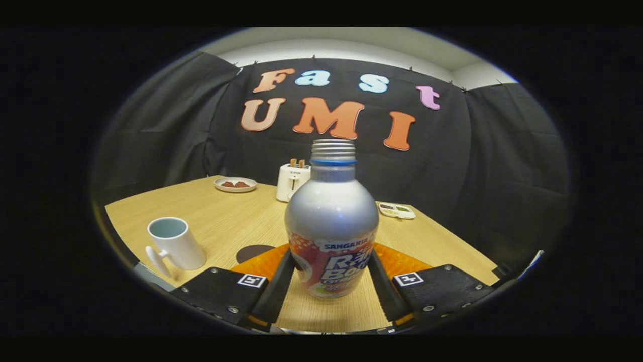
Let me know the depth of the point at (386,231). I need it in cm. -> Maybe 49.8 cm.
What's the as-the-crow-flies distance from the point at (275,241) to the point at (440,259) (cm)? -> Roughly 44.2 cm in a straight line.
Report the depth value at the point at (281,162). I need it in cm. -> Estimated at 93.3 cm.
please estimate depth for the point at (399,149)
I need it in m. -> Looks like 0.817 m.
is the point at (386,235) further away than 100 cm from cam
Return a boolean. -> False
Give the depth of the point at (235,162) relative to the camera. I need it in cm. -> The depth is 99.2 cm.
